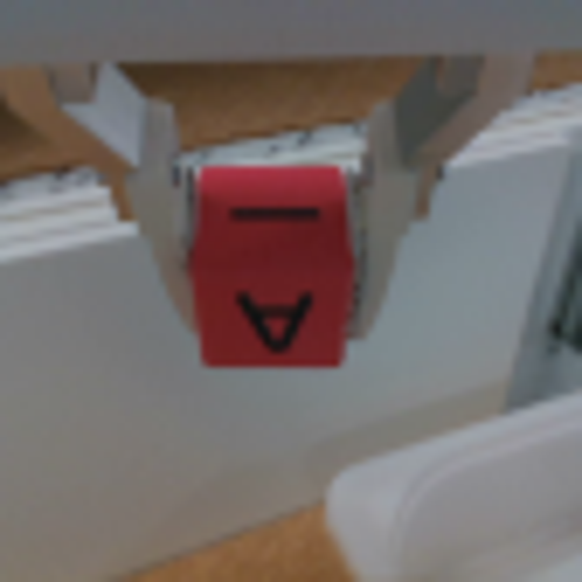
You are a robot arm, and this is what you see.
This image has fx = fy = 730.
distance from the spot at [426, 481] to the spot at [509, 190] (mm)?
167

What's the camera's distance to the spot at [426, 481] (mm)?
397

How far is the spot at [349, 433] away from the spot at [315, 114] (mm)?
205

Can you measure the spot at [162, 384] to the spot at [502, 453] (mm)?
193

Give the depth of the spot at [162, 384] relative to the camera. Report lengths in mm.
382

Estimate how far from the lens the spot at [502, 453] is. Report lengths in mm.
413

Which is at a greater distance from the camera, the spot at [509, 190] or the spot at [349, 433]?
spot at [349, 433]

